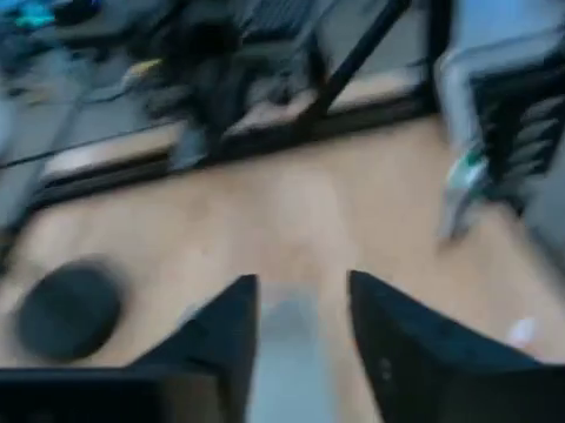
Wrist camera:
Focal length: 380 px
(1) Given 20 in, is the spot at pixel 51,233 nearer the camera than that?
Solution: No.
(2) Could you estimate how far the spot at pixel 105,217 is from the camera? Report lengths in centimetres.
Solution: 62.6 cm.
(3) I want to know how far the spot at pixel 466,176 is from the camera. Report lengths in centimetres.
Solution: 40.4 cm.
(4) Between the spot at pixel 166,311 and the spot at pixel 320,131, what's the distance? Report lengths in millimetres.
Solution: 385 mm.
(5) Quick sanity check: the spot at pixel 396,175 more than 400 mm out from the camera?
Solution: Yes.
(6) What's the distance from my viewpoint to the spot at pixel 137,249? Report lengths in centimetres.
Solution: 55.8 cm.
